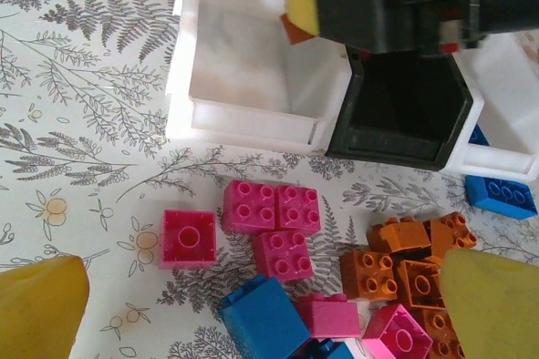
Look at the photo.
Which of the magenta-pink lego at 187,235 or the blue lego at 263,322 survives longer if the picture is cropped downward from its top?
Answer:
The blue lego
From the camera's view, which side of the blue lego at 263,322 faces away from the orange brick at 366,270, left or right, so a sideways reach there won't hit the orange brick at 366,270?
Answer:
Left
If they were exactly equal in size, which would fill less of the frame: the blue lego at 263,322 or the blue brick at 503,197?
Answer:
The blue brick
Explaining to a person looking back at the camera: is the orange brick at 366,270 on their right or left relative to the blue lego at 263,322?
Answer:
Left
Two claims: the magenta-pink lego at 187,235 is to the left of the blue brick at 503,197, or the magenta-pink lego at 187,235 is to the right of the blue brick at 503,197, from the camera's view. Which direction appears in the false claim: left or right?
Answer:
Right
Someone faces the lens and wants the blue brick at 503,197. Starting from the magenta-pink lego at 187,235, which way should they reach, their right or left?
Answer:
Left
